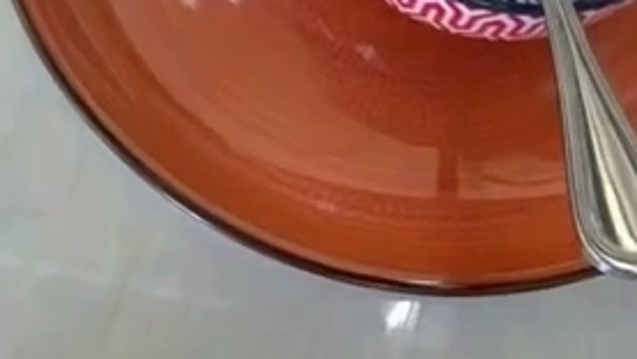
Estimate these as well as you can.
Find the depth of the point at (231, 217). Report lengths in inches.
approx. 8.2 in
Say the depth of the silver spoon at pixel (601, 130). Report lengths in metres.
approx. 0.144 m
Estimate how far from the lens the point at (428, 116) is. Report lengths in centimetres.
approx. 23.2 cm
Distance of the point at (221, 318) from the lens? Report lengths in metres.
approx. 0.229 m
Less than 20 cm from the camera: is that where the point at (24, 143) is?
no
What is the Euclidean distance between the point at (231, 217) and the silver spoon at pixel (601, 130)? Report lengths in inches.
approx. 4.1 in
